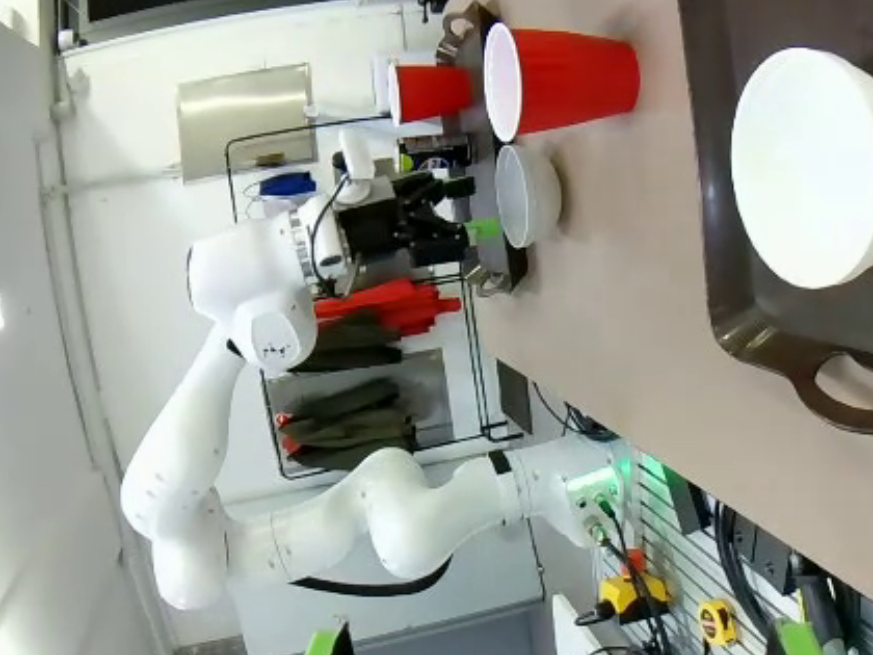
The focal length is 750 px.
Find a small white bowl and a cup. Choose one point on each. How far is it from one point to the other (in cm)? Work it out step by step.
Small white bowl: at (524, 173), depth ~ 73.6 cm
Cup: at (551, 80), depth ~ 52.4 cm
Gap across the image ~ 2.6 cm
Depth gap = 73.6 - 52.4 = 21.2 cm
Total distance = sqrt(gap across the image**2 + depth gap**2) = sqrt(2.6**2 + 21.2**2) = 21.4 cm
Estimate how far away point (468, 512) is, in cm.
110.9
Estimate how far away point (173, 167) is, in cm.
355.0
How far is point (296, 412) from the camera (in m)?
4.333
